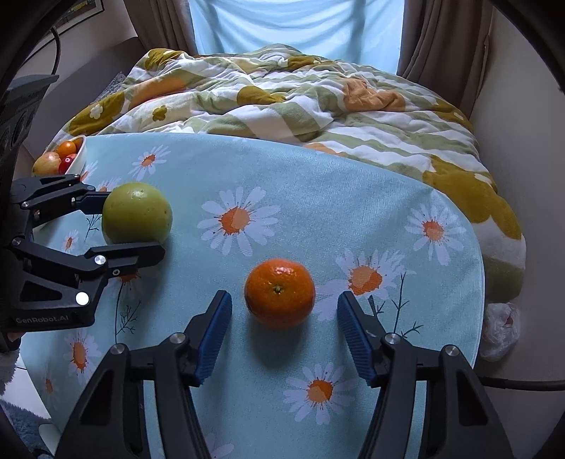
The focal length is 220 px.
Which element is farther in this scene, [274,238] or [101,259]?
[274,238]

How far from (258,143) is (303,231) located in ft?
0.354

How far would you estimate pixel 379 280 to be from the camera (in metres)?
0.127

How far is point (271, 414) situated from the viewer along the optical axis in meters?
0.094

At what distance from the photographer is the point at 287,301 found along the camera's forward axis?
0.097 meters

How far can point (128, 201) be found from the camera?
0.111m

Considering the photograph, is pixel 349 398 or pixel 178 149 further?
pixel 178 149

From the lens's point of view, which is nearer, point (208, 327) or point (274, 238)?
point (208, 327)

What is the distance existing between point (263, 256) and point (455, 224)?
0.154 m

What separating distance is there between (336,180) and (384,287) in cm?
9.1

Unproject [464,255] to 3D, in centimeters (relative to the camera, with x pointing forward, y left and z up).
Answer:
(11.8, -13.3, -1.0)

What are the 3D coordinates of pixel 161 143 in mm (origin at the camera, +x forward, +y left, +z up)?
(214, 147, 119)

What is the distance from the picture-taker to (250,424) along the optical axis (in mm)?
91

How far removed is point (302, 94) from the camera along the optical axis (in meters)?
0.479

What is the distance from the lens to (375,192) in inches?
6.28

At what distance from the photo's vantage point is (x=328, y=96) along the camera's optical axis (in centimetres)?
48.5

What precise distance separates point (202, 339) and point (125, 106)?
1016 mm

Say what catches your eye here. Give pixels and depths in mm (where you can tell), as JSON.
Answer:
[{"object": "white plastic bag", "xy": [499, 324]}, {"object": "bowl", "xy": [79, 155]}, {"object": "orange mandarin", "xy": [279, 292], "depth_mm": 98}]
